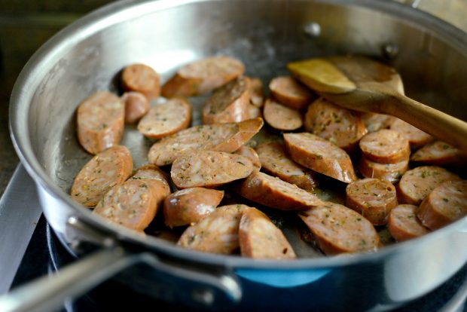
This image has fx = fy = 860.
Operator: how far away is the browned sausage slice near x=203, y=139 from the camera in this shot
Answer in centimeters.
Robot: About 45.8 centimeters from the camera.
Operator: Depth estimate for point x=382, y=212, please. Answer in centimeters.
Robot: The camera is 41.9 centimeters from point x=382, y=212.
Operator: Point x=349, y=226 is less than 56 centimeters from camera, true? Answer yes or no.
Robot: Yes
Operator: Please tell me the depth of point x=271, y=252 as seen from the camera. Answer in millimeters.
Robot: 378 millimeters or so.
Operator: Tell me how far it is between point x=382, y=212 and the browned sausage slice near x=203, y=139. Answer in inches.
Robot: About 4.0 inches.
